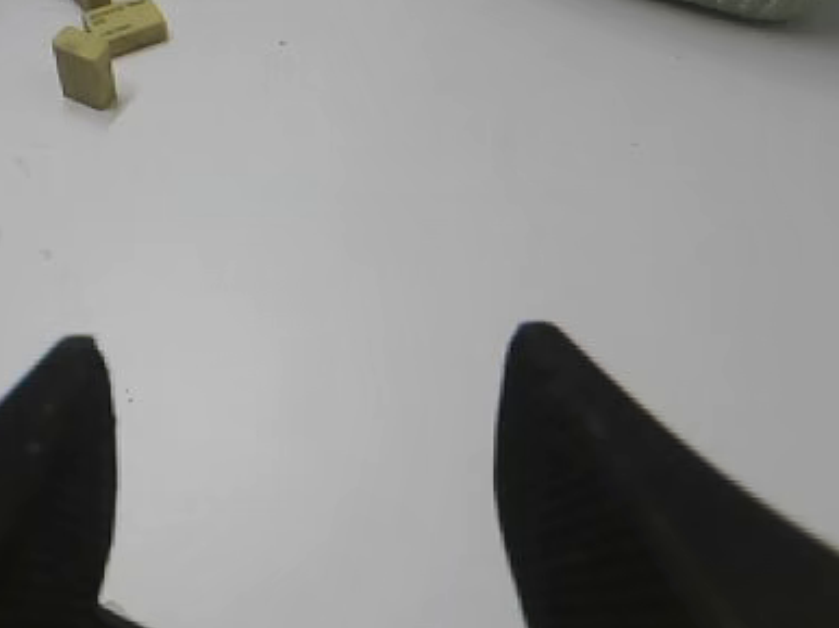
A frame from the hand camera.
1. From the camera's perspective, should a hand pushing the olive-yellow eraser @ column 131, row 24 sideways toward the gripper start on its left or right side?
Left.
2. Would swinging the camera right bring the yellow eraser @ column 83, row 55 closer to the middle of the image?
No.
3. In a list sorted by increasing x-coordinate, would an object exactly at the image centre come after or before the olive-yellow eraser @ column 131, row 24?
After.
